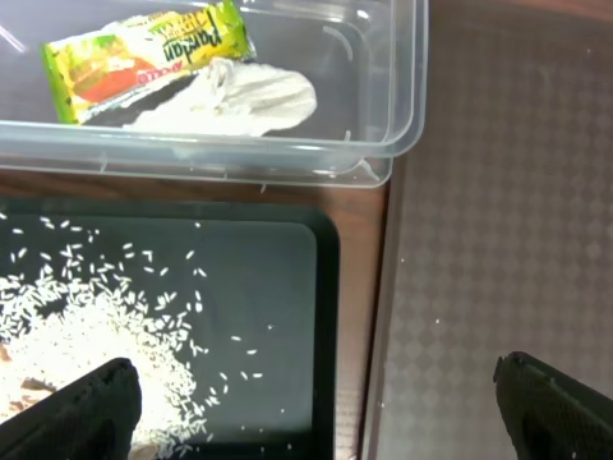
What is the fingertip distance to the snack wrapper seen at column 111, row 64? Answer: about 0.264 metres
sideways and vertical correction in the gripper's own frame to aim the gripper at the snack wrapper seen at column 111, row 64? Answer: left 0.134 metres / up 0.051 metres
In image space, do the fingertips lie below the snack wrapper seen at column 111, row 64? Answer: yes
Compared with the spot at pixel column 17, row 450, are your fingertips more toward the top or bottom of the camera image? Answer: top
